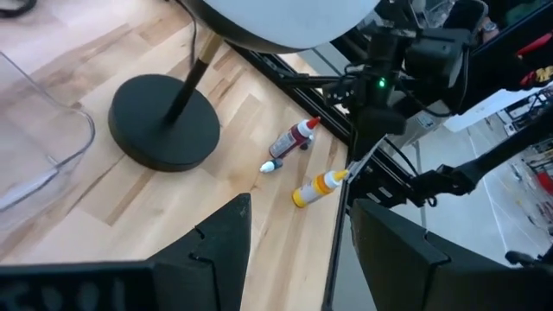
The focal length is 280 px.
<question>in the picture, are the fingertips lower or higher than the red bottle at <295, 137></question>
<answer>The fingertips are lower in the picture.</answer>
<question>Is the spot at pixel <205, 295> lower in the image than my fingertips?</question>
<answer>Yes.</answer>
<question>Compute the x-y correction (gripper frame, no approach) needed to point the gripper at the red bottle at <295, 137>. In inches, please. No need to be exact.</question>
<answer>Shift 1 inch to the right and 3 inches down.</answer>
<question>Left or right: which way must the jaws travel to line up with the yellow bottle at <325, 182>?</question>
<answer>Pretty sure it's right.</answer>
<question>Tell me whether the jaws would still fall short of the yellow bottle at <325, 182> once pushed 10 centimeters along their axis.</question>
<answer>Yes.</answer>
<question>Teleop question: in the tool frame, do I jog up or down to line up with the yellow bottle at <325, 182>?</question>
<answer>You'd move down.</answer>
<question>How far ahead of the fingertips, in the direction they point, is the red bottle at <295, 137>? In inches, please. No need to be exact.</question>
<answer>Roughly 14 inches ahead of the tips.</answer>
